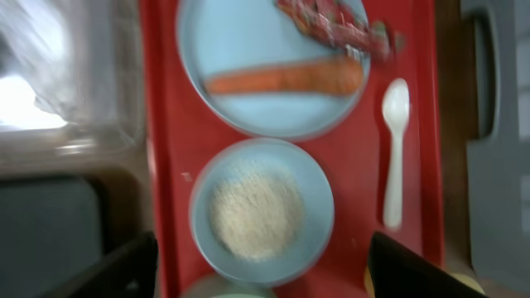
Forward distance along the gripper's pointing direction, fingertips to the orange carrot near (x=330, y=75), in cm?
17.4
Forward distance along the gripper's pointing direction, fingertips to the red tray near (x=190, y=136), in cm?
16.1
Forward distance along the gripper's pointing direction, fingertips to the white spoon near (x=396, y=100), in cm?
20.9
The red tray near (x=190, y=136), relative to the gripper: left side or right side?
left
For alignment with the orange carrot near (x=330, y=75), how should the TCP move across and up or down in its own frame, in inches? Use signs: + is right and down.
(2.3, -1.0)
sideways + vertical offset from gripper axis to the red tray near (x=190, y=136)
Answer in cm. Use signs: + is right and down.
(-6.9, 2.7)
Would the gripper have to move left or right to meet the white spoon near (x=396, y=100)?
right
